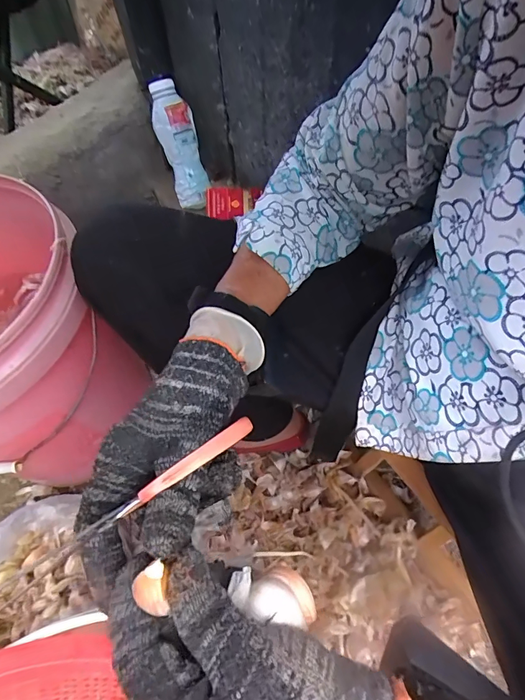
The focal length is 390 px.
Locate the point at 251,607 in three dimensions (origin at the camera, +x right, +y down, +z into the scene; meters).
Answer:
(-0.005, 0.123, 0.187)

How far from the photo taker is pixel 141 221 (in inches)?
14.23

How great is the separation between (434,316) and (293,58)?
16.11 inches

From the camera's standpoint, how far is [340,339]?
0.367 metres

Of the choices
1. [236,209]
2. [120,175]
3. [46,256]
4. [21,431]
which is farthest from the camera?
[120,175]

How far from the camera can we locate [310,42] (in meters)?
0.461

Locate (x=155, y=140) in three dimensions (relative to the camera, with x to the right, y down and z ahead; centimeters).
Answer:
(-23.0, -45.0, 84.3)

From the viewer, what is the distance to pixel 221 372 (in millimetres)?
235

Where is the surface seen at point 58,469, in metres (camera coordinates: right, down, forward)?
(-0.303, 0.177, 0.582)

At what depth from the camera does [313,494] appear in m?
0.618

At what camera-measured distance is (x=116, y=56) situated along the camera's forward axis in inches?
86.94

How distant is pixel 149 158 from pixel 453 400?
821 millimetres

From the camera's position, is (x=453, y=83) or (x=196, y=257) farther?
(x=196, y=257)

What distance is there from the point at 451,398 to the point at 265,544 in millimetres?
391

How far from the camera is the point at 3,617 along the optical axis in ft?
1.697

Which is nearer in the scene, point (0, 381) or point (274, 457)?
point (0, 381)

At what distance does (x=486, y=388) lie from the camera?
25.9 cm

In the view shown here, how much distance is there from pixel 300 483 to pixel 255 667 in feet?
1.616

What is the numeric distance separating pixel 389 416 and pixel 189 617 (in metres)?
0.230

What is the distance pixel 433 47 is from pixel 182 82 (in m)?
0.624

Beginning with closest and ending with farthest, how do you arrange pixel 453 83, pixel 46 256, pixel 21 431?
pixel 453 83, pixel 21 431, pixel 46 256

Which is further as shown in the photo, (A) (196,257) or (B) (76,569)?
(B) (76,569)

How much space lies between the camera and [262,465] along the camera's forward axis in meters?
0.666
